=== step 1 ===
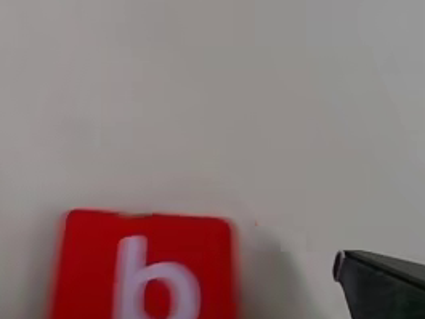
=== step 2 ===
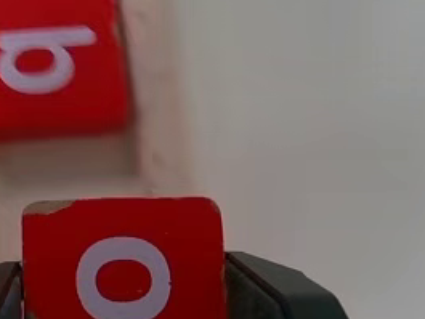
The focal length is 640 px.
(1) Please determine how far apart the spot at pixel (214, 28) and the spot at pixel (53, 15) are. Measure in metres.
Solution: That's roughly 0.038 meters.
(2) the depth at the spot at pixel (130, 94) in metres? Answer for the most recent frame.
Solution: Close to 0.125 meters.
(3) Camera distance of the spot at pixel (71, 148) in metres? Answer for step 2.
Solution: Roughly 0.123 meters.
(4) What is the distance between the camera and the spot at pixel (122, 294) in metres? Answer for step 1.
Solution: The depth is 0.104 meters.
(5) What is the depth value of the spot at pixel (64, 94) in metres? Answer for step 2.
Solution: Somewhere near 0.116 meters.
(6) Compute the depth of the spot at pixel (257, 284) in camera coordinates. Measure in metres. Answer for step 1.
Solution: Roughly 0.120 meters from the viewpoint.
